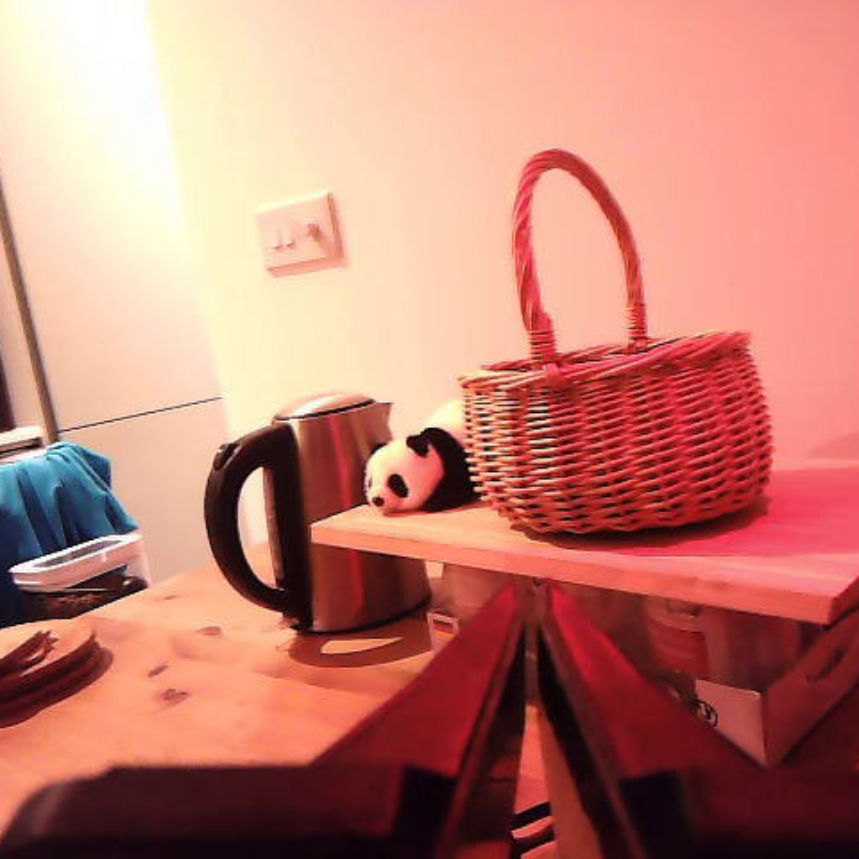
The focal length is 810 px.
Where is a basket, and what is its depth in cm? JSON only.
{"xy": [637, 433], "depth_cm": 51.8}
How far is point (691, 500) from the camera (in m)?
0.531
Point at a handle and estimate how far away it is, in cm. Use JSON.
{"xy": [267, 448], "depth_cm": 79.8}
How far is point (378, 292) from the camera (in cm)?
107.1
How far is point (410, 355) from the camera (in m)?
1.067
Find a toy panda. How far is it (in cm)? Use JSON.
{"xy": [419, 473], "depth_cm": 69.5}
